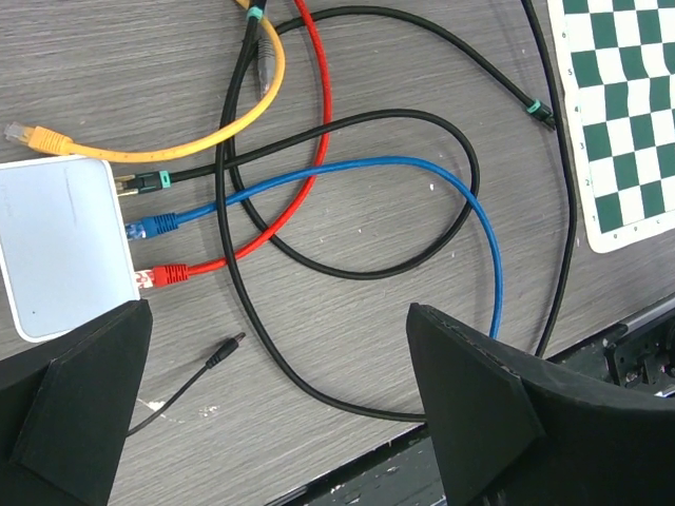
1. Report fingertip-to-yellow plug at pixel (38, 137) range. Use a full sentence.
The distance from the fingertips to the yellow plug at pixel (38, 137) is 19.6 centimeters.
